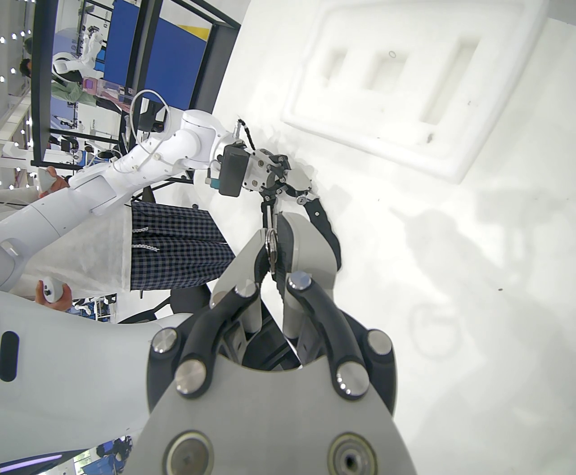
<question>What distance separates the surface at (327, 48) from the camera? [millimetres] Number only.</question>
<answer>337</answer>
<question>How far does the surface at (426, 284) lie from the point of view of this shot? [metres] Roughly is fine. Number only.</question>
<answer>0.28</answer>
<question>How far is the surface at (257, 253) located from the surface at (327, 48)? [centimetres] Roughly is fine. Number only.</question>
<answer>39</answer>
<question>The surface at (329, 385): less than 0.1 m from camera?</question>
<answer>Yep.</answer>
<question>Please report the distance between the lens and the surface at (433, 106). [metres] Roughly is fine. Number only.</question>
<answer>0.24</answer>
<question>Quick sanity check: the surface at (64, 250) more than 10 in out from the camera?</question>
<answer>Yep.</answer>
